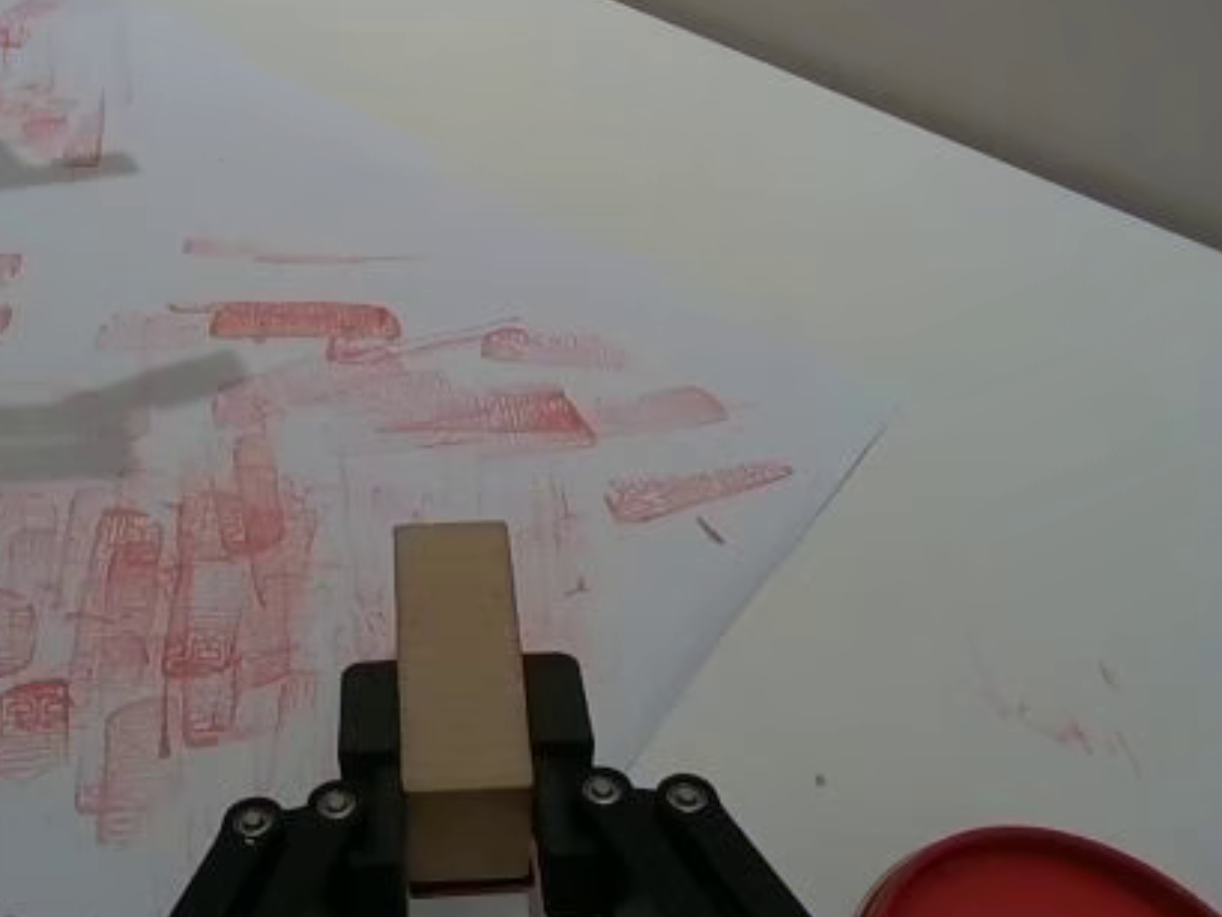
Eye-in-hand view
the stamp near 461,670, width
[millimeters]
Close to 17 mm.
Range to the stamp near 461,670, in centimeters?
Looks like 16.0 cm.
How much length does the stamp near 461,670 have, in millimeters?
Roughly 50 mm.
